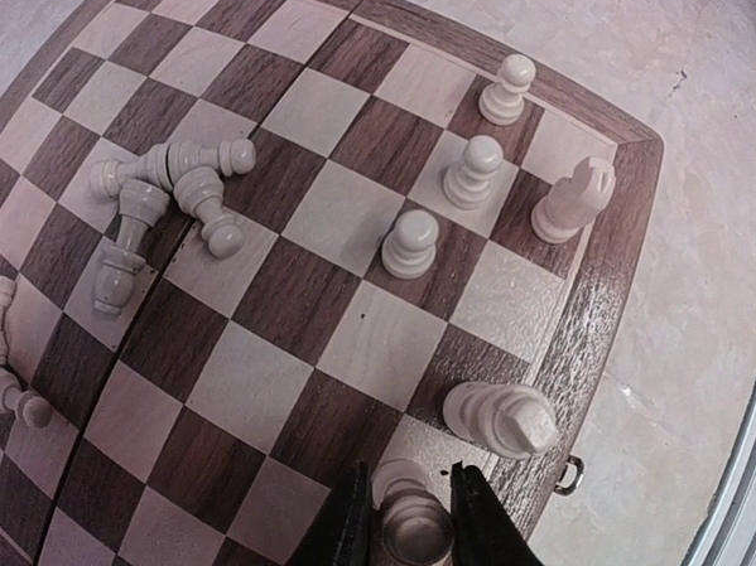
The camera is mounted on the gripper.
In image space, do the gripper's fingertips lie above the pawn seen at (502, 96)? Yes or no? No.
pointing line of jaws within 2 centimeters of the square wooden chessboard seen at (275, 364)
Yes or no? no
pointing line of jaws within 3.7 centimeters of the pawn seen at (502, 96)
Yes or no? no
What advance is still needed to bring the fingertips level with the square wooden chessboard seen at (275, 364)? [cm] 3.9 centimeters forward.
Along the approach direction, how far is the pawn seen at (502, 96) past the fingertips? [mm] 94 millimeters or so.
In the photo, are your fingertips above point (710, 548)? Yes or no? Yes.
